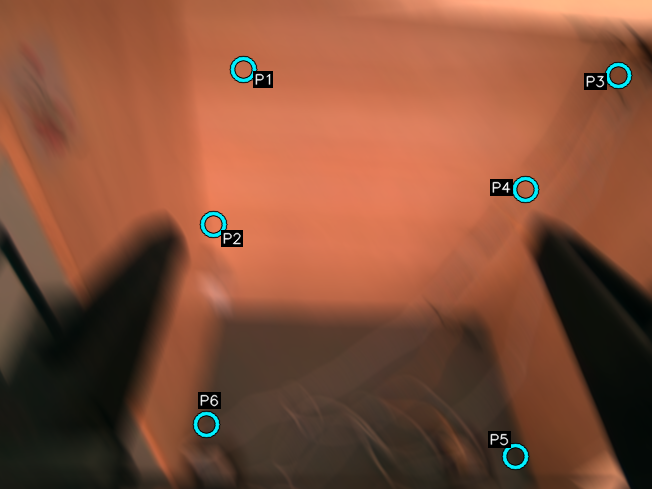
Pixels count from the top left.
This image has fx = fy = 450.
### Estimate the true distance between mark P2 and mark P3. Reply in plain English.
approx 32.1 inches

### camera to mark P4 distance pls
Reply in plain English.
38.9 inches.

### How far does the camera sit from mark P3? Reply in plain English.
31.5 inches from the camera.

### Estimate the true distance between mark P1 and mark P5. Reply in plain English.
About 40.3 inches.

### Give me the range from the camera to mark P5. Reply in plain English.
41.9 inches or so.

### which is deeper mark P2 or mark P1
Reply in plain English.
Mark P2 sits farther back.

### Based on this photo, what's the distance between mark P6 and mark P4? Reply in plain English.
Approximately 34.7 inches.

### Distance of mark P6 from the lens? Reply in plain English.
About 41.1 inches from the camera.

